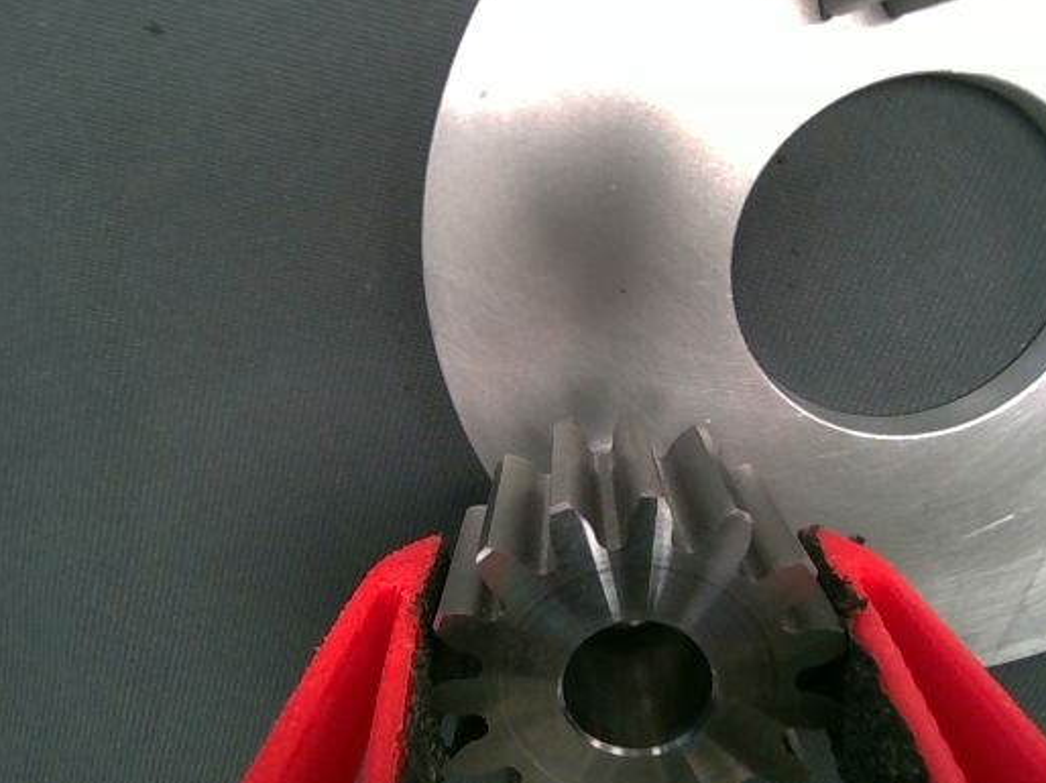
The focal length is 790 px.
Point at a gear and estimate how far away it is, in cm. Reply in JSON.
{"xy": [631, 674], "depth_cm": 8.1}
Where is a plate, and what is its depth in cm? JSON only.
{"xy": [589, 236], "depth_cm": 10.3}
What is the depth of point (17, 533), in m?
0.127
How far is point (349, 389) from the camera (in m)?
0.117
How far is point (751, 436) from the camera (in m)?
0.111
